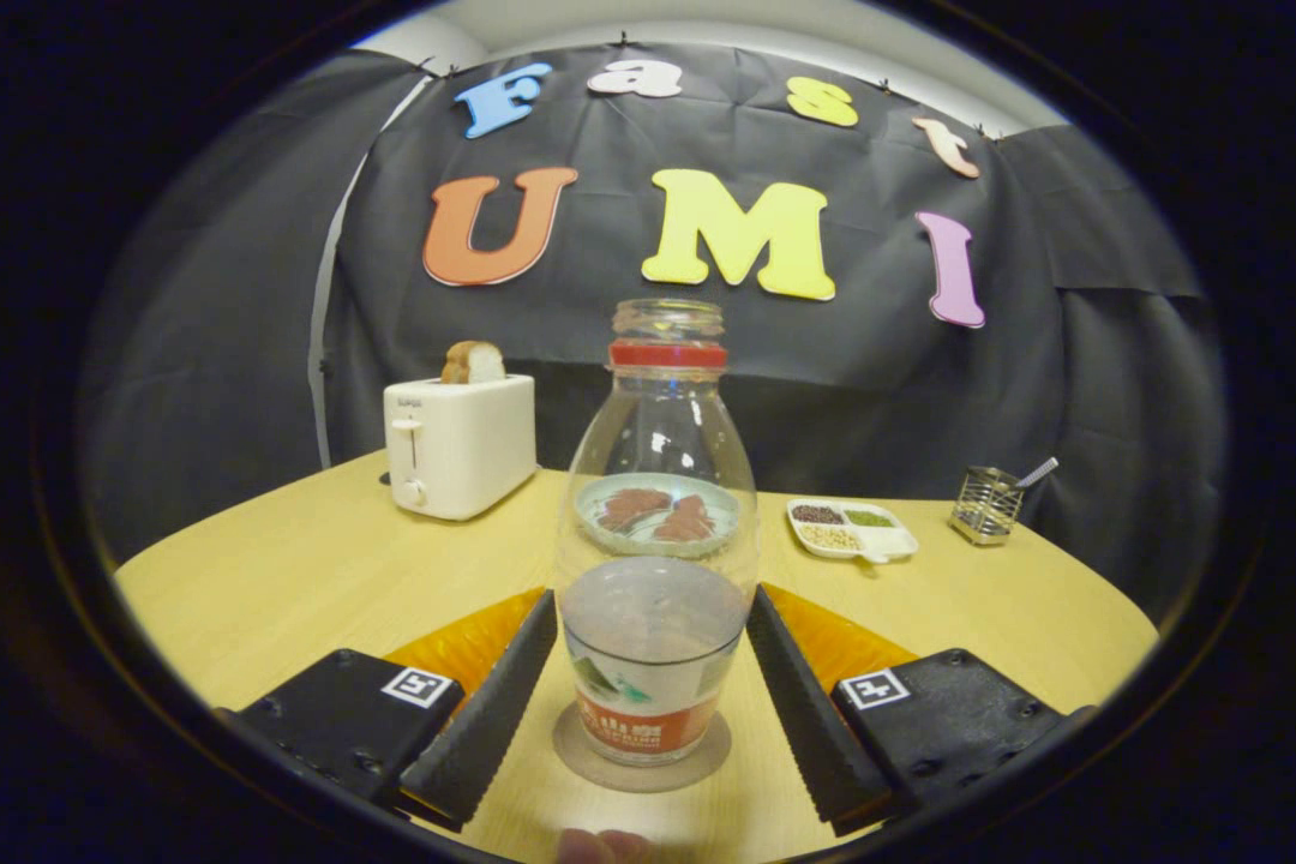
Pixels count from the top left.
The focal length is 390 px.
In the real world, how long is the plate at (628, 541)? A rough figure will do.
Roughly 43 millimetres

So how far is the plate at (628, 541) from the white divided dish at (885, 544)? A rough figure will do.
Roughly 402 millimetres

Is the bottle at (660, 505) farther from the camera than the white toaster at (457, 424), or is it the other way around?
The white toaster

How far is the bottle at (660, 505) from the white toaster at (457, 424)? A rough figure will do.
Roughly 327 millimetres

